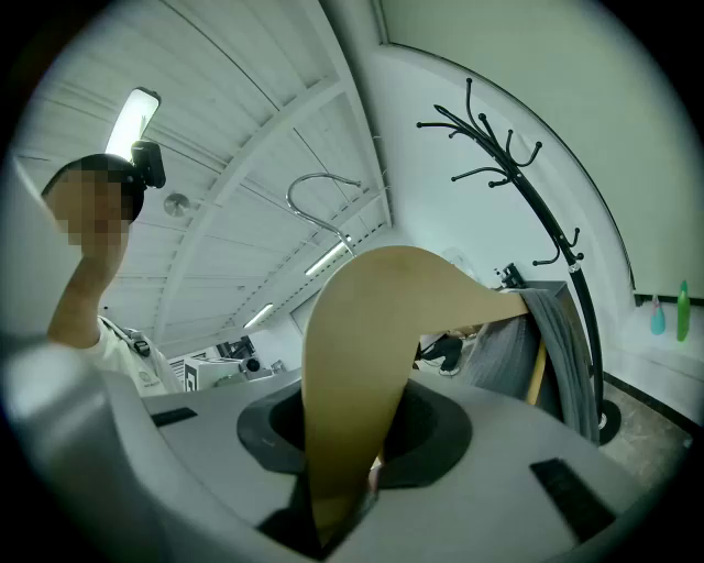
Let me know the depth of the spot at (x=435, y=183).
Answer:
Around 4.5 feet.
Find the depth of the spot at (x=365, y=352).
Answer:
Around 0.2 feet.
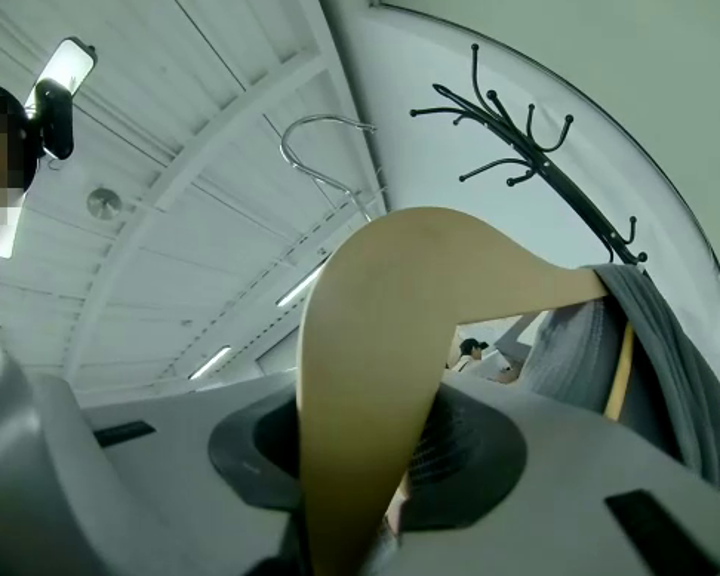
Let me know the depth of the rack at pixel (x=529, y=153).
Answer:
Around 1.4 feet.
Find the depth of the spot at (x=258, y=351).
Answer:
Around 16.7 feet.
